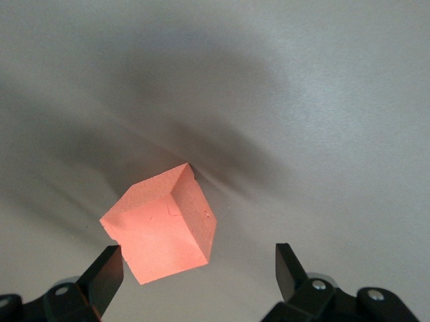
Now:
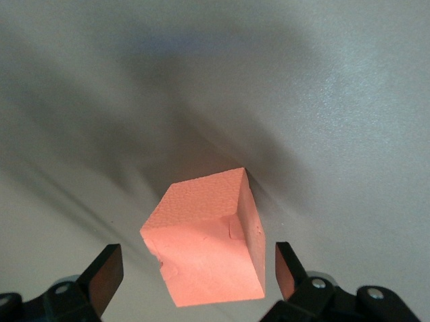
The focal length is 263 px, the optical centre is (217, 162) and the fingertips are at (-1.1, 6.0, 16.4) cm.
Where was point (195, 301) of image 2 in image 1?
[155, 276]
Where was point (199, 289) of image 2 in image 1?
[155, 264]
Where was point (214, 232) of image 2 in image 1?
[157, 212]
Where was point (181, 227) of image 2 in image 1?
[131, 211]
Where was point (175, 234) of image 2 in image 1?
[127, 219]
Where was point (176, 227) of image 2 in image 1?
[127, 212]
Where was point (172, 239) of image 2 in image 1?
[126, 223]
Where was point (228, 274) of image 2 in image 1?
[175, 246]
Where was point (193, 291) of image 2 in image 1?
[151, 267]
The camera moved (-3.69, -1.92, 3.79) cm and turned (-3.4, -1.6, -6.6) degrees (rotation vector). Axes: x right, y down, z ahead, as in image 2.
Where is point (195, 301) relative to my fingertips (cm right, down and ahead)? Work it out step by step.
Same point in image 1: (155, 276)
Lens distortion: small
Without the rotation = (155, 276) rotated by (3.4, 1.6, 6.6) degrees = (153, 250)
Parallax in y = 250 − 301 = -51 px
Pixels from centre = 250 − 162 = 88 px
Depth = (focal length × move down − pixels from centre × move ahead) / parallax = (263 × (-1.92) − 88 × 3.79) / (-51) = (-504.96 − 333.52) / (-51) = -838.48 / (-51) = 16.4 cm
Right of the camera = (x − centre x) × depth / focal length = (195 − 217) × 16.4 / 263 = -1.4 cm
Down from the camera = (y − centre y) × depth / focal length = (301 − 162) × 16.4 / 263 = 8.7 cm
From the fingertips = (right, down, depth) − fingertips = (-1.4, 8.7, 16.4) − (-1.1, 6.0, 16.4) = (-0.3, 2.7, 0.0) cm
Between the fingers? no
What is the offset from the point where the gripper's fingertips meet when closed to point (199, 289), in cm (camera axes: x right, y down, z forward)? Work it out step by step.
Same point in image 1: (155, 264)
Lens distortion: small
Without the rotation = (155, 264) rotated by (3.4, 1.6, 6.6) degrees = (154, 239)
Parallax in y = 239 − 289 = -50 px
Pixels from centre = 239 − 162 = 77 px
Depth = (focal length × move down − pixels from centre × move ahead) / parallax = (263 × (-1.92) − 77 × 3.79) / (-50) = (-504.96 − 291.83) / (-50) = -796.79 / (-50) = 15.9 cm
Right of the camera = (x − centre x) × depth / focal length = (199 − 217) × 15.9 / 263 = -1.1 cm
Down from the camera = (y − centre y) × depth / focal length = (289 − 162) × 15.9 / 263 = 7.7 cm
From the fingertips = (right, down, depth) − fingertips = (-1.1, 7.7, 15.9) − (-1.1, 6.0, 16.4) = (0.0, 1.7, -0.5) cm
Between the fingers? maybe
